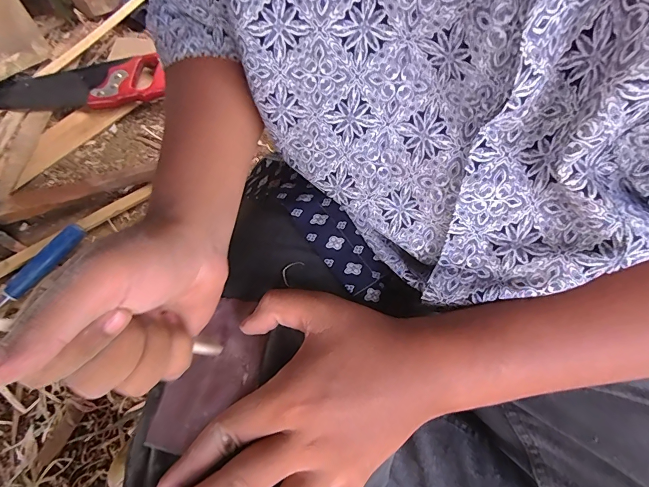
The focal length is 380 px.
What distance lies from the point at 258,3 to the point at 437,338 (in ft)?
0.687

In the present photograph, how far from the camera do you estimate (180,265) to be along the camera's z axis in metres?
0.204

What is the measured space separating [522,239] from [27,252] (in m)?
0.547

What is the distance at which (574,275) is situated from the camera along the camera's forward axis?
0.725ft

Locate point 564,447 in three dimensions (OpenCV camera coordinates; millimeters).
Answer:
(185, 158, 306)

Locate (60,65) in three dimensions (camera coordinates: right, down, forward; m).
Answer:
(-0.444, -0.298, 0.624)

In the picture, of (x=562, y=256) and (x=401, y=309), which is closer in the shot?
(x=562, y=256)

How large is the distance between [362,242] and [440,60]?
0.436ft

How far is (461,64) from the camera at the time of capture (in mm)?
192

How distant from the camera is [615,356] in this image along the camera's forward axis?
0.226 metres

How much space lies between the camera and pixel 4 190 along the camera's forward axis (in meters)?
0.514

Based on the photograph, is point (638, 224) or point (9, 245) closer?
point (638, 224)

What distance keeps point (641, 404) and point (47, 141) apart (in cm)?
75.5

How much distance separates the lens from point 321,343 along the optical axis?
0.762 feet

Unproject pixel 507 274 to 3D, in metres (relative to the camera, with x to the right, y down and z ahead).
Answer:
(0.113, 0.019, 0.243)

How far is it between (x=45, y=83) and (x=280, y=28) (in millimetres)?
599

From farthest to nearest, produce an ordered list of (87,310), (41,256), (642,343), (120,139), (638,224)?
1. (120,139)
2. (41,256)
3. (642,343)
4. (638,224)
5. (87,310)

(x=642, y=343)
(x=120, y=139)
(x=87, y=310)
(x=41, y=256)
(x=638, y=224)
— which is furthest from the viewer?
(x=120, y=139)

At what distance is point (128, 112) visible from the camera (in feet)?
1.952

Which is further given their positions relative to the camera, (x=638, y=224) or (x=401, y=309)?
(x=401, y=309)

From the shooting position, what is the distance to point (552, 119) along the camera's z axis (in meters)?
0.205

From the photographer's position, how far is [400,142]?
0.244m

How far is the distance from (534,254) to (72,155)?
607mm
